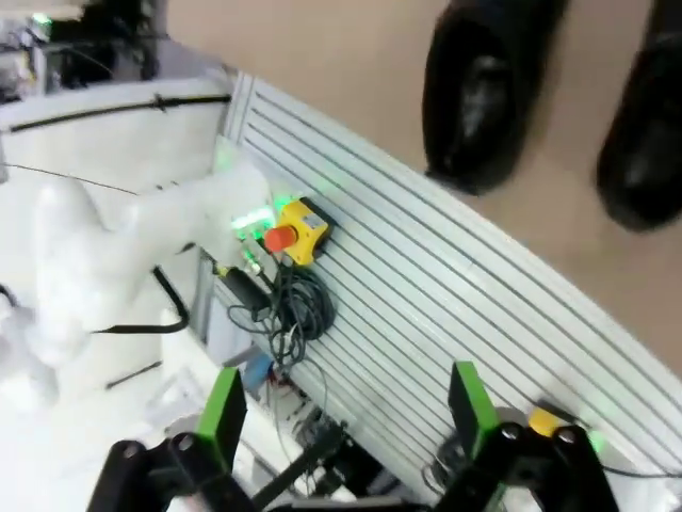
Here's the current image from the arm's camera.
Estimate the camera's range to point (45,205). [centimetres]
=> The distance between the lens and point (45,205) is 44.8 cm.
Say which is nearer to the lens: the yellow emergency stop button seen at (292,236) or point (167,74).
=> Looking at the yellow emergency stop button seen at (292,236) and point (167,74), the camera sits closer to the yellow emergency stop button seen at (292,236).
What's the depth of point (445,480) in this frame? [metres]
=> The distance from the camera to point (445,480) is 0.597 m.
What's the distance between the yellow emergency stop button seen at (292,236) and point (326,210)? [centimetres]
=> The Euclidean distance from the yellow emergency stop button seen at (292,236) to point (326,210) measures 7.6 cm.
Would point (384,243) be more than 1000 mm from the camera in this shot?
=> No
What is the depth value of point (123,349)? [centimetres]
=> The depth of point (123,349) is 165.8 cm.
